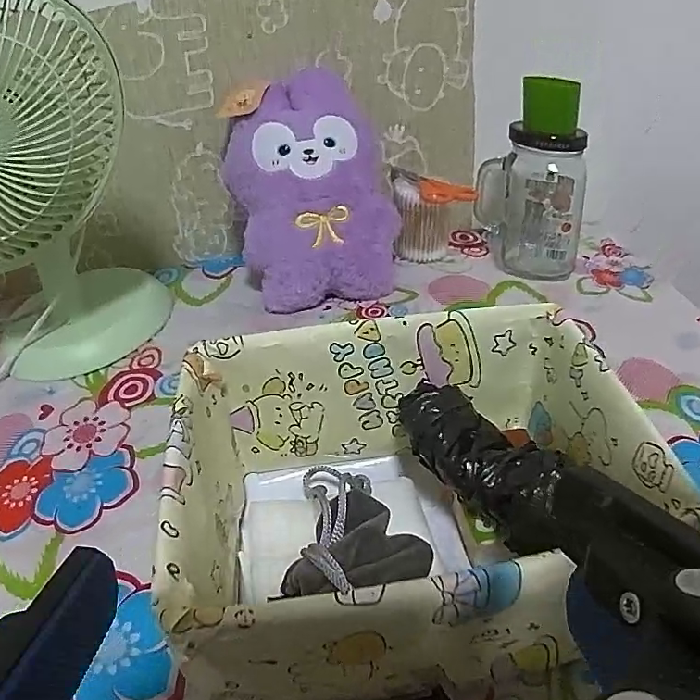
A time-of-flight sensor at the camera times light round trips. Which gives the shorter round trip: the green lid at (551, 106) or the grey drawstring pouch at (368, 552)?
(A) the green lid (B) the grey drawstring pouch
B
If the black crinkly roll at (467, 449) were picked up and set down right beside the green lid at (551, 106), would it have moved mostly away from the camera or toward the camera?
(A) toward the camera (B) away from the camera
B
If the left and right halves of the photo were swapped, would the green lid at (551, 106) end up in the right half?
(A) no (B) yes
A
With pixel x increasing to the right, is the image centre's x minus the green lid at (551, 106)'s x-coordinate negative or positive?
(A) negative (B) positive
A
